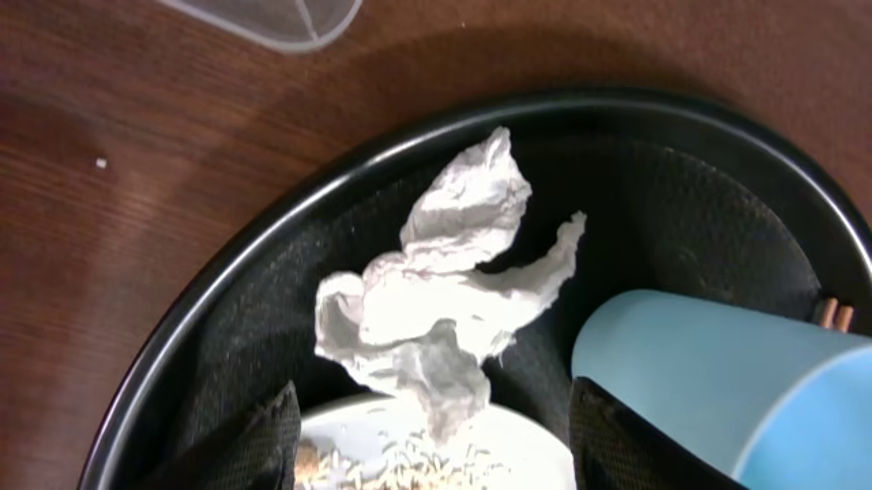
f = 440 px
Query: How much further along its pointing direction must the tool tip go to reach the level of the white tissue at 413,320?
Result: 5.4 centimetres
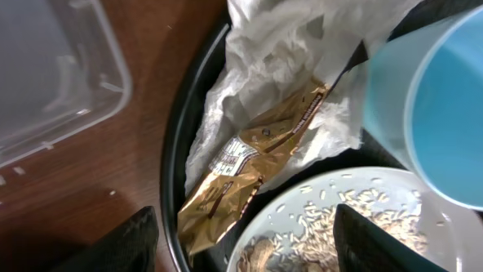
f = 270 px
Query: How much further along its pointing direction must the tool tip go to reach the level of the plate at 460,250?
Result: 6.2 centimetres
